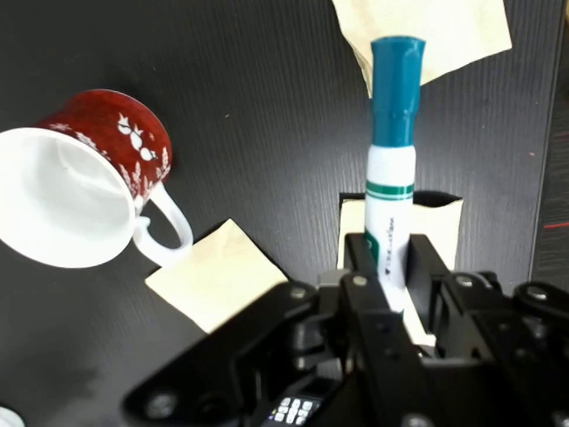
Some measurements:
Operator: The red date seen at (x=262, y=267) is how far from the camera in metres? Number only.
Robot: not in view
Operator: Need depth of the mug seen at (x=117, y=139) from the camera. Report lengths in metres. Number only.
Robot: 0.270
